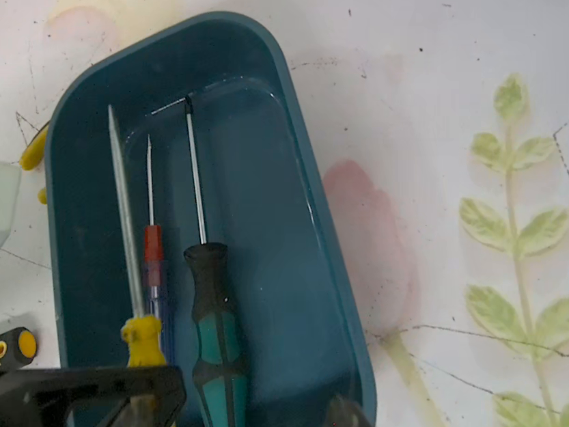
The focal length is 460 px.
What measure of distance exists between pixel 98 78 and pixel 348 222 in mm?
183

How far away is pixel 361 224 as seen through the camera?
0.289 meters

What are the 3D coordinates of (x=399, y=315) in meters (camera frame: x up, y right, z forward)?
(-0.053, 0.064, 0.276)

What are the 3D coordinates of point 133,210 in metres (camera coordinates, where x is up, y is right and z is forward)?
(0.003, -0.111, 0.324)

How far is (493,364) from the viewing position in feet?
0.862

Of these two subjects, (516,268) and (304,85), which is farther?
(304,85)

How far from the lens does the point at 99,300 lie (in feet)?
0.956

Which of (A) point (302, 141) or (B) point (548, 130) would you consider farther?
(B) point (548, 130)

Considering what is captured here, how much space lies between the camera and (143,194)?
32.6cm

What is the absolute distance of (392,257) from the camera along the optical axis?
0.282m

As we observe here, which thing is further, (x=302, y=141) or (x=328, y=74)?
(x=328, y=74)

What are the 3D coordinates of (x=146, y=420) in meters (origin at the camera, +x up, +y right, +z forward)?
(-0.038, -0.028, 0.091)

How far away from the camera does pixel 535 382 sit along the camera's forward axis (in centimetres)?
25.7

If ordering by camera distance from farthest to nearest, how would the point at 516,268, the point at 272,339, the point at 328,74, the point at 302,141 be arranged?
the point at 328,74 → the point at 272,339 → the point at 516,268 → the point at 302,141

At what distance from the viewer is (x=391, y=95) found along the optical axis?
297 mm

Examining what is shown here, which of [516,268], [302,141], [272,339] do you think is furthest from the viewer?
[272,339]

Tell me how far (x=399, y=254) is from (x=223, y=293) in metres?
0.106

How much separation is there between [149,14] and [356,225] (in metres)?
0.230

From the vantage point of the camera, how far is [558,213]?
0.874 ft

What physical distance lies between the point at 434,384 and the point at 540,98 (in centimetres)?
16.2

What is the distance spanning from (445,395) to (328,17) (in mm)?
230

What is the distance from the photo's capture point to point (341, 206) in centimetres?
29.3

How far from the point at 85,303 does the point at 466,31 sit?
0.286 metres
